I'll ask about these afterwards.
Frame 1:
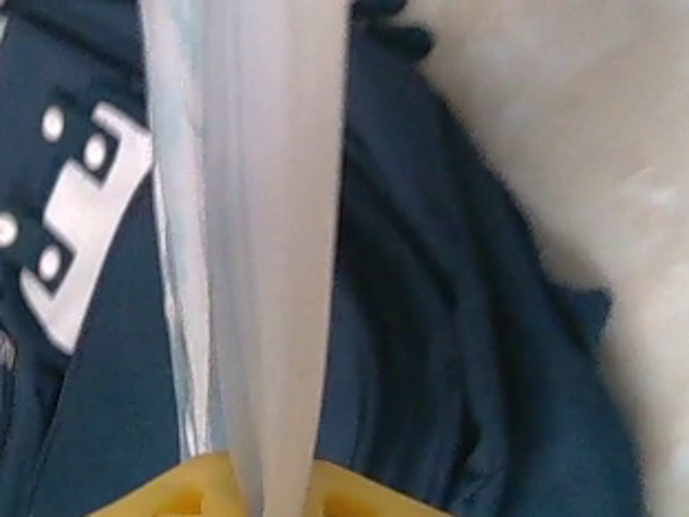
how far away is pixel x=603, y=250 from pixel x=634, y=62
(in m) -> 0.064 metres
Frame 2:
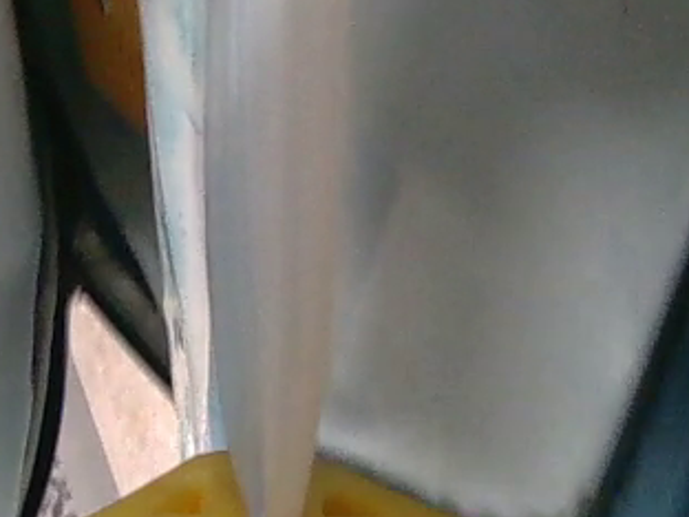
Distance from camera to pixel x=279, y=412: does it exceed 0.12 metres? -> no
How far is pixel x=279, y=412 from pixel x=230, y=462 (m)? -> 0.014 metres
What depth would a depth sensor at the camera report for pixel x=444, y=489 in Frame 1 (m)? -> 0.276 metres
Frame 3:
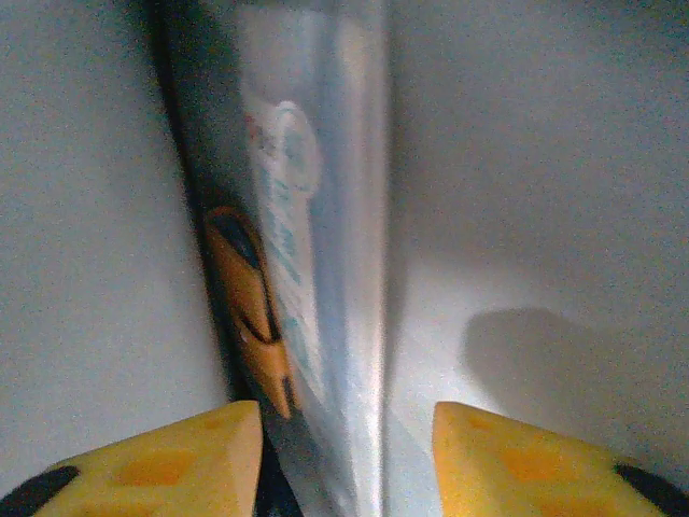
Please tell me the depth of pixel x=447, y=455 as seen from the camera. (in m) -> 0.082 metres
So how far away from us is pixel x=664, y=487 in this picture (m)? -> 0.058 metres
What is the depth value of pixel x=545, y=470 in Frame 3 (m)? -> 0.070 metres
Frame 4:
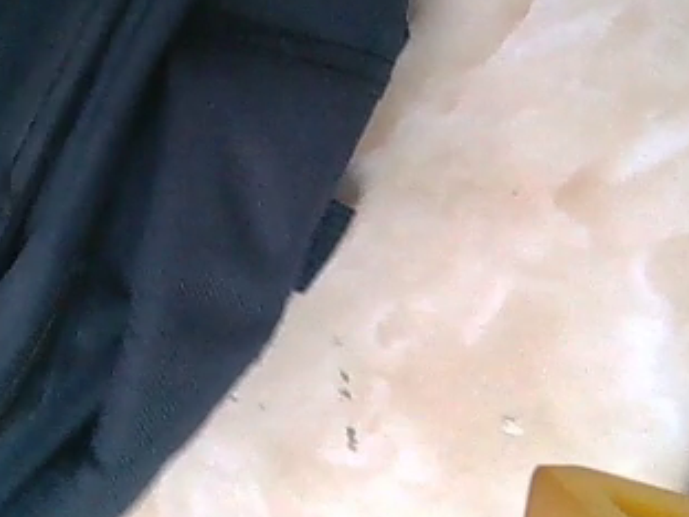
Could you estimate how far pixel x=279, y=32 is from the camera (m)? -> 0.178 metres
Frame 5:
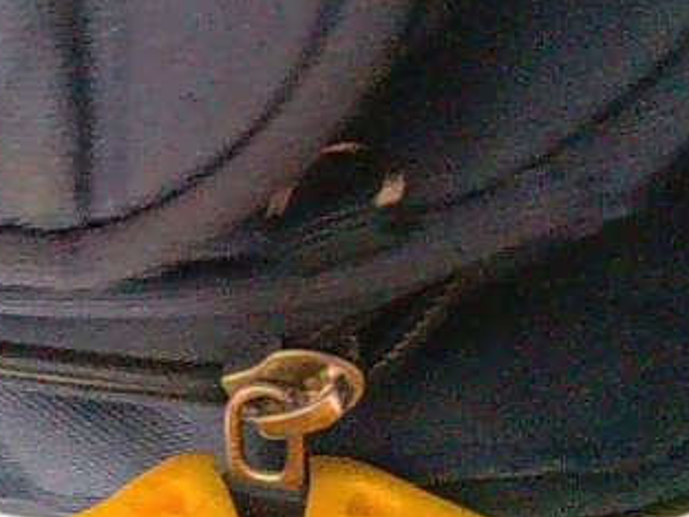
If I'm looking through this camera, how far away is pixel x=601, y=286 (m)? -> 0.090 metres
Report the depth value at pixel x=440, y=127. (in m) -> 0.074 metres
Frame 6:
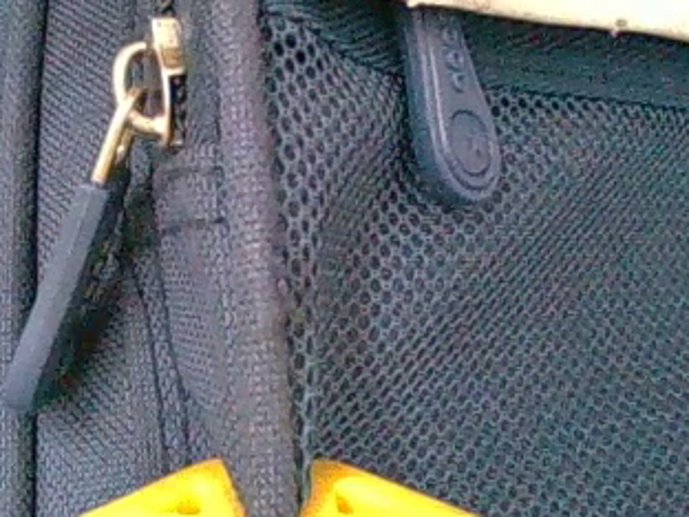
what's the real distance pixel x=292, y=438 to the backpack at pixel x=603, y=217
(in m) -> 0.069 metres
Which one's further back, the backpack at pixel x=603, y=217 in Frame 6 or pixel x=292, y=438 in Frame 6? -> the backpack at pixel x=603, y=217 in Frame 6
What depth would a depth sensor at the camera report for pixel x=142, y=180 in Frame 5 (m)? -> 0.070 metres
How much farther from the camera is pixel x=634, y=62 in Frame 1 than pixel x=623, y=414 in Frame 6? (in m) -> 0.168 metres
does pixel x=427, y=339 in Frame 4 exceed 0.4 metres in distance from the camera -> no
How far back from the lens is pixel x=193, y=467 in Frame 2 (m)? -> 0.089 metres
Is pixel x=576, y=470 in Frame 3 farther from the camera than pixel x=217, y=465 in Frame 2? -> no
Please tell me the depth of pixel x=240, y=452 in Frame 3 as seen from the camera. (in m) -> 0.077 metres
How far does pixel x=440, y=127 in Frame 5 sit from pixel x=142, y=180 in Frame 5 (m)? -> 0.025 metres
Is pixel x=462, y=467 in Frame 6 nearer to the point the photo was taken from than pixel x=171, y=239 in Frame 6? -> no
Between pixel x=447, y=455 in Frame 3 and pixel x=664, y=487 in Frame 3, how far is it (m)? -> 0.034 metres
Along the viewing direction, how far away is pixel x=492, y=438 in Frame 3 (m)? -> 0.072 metres
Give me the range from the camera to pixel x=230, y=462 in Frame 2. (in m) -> 0.089 metres
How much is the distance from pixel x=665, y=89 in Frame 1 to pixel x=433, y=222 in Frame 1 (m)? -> 0.087 metres
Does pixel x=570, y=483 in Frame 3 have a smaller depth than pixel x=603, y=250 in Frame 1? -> yes
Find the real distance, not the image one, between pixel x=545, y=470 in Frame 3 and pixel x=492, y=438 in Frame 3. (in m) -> 0.010 metres
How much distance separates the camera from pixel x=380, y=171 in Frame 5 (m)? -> 0.076 metres
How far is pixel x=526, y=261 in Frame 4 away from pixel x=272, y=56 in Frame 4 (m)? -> 0.078 metres
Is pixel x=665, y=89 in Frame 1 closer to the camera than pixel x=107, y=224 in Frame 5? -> no
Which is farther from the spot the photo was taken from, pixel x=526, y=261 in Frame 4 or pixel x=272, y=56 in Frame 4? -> pixel x=526, y=261 in Frame 4
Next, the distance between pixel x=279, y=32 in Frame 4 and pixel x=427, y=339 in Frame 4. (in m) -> 0.085 metres
